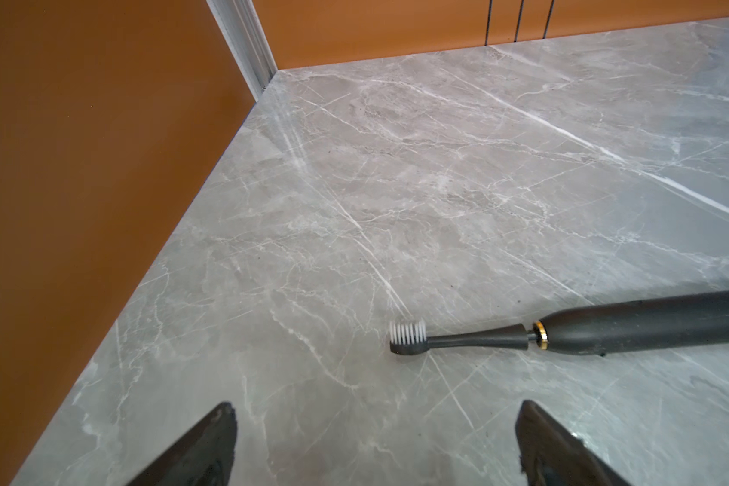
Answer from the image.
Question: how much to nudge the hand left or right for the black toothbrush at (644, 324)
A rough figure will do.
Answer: 13 centimetres to the right.

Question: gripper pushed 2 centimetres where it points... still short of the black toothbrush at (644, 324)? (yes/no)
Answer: Yes.

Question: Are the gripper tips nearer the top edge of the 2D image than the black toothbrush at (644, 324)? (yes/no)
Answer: No.

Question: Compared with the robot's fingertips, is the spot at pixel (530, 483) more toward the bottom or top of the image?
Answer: Bottom.

